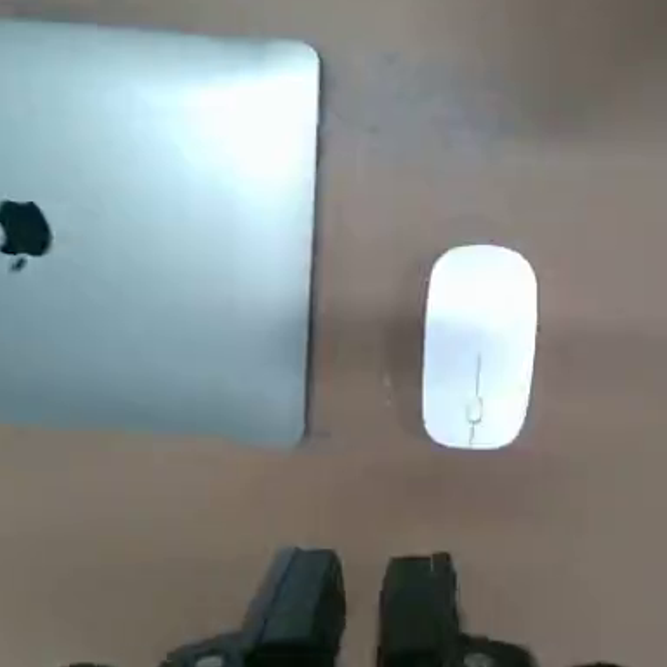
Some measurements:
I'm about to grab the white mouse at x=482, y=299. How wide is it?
That'd be about 58 mm.
